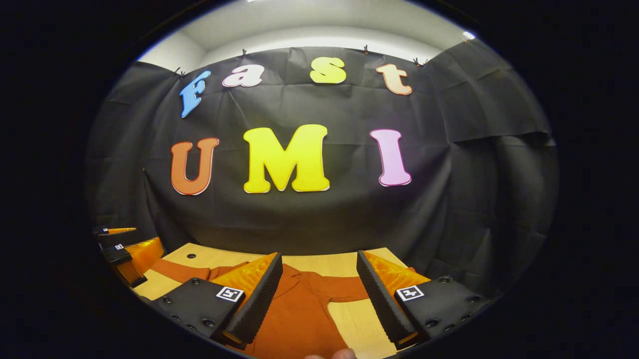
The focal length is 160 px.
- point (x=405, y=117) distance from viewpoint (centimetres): 58.0
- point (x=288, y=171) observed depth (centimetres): 55.1
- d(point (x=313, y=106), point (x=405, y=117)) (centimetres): 40.4
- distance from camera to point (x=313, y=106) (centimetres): 55.3
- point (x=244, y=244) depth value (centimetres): 56.3
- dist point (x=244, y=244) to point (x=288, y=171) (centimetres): 38.9
